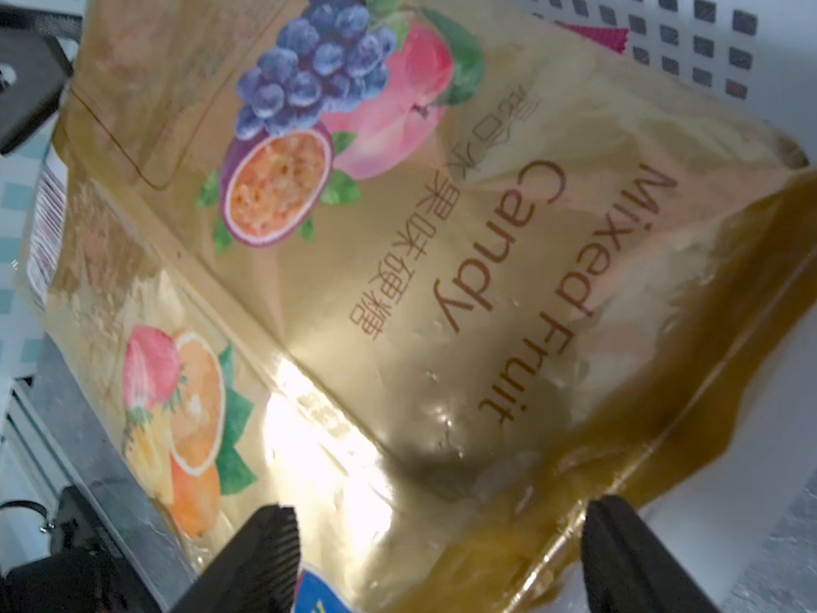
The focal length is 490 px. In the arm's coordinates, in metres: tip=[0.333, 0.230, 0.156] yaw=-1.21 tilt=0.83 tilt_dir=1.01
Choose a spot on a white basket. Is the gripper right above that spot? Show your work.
White basket: pixel (805, 20)
Spot straight below the gripper: (472, 524)
Offset right in the image: about 0.069 m
Offset up in the image: about 0.106 m
Image right, in the arm's axes = (cos(yaw), sin(yaw)) = (cos(-1.21), sin(-1.21)) = (0.353, -0.936)
Image up, in the arm's axes = (-sin(yaw), cos(yaw)) = (0.936, 0.353)
Move = offset right * image right + offset up * image up = 0.069 * (0.353, -0.936) + 0.106 * (0.936, 0.353) = (0.124, -0.027) m
Goal = tip + move = (0.333, 0.230) + (0.124, -0.027) = (0.457, 0.203) m
Distance to move = sqrt(0.124^2 + (-0.027)^2) = 0.127 m
Lined up (within 0.02 m)? 0.127 >= 0.02, so no
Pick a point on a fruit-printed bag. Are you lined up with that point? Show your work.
Fruit-printed bag: pixel (423, 271)
Spot straight below the gripper: (472, 524)
Offset right in the image: about -0.008 m
Offset up in the image: about 0.051 m
Image right, in the arm's axes = (cos(yaw), sin(yaw)) = (cos(-1.21), sin(-1.21)) = (0.353, -0.936)
Image up, in the arm's axes = (-sin(yaw), cos(yaw)) = (0.936, 0.353)
Move = offset right * image right + offset up * image up = -0.008 * (0.353, -0.936) + 0.051 * (0.936, 0.353) = (0.045, 0.025) m
Goal = tip + move = (0.333, 0.230) + (0.045, 0.025) = (0.378, 0.255) m
Distance to move = sqrt(0.045^2 + 0.025^2) = 0.051 m
Lined up (within 0.02 m)? 0.051 >= 0.02, so no
